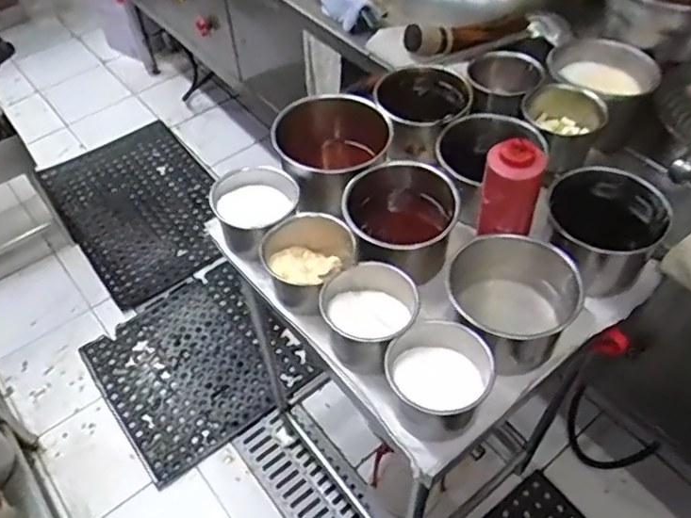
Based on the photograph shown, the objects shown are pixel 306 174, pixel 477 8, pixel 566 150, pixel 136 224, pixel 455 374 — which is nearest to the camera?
pixel 455 374

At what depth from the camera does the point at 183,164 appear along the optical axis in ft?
7.730

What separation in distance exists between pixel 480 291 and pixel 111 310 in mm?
1407

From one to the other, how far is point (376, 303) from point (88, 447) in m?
1.164

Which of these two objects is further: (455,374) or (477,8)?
(477,8)

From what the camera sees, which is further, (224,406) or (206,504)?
(224,406)

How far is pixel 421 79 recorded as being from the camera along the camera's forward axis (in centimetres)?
103.6

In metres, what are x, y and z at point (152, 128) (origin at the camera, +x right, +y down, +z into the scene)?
(-0.820, -0.555, 2.513)

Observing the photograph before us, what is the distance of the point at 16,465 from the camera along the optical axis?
1.310 metres

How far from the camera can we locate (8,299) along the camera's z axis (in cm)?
190.7

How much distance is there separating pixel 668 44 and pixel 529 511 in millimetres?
1049

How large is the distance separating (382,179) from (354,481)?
92.6 centimetres

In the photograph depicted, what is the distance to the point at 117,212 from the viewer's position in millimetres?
2182

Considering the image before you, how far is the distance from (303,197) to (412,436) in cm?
37.4

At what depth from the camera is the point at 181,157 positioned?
238.5 centimetres

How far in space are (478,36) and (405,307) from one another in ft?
1.896

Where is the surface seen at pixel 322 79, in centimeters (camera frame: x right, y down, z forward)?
(-5.3, -42.5, 140.0)

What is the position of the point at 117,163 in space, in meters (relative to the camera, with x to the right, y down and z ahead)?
(-0.915, -0.384, 2.374)

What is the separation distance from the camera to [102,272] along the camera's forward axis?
1.962 meters

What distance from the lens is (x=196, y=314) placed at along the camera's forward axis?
182.6 centimetres

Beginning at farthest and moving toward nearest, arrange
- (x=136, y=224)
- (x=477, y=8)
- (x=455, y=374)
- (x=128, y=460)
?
1. (x=136, y=224)
2. (x=128, y=460)
3. (x=477, y=8)
4. (x=455, y=374)

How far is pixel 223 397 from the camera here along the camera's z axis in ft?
5.393

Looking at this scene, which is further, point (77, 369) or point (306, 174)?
point (77, 369)
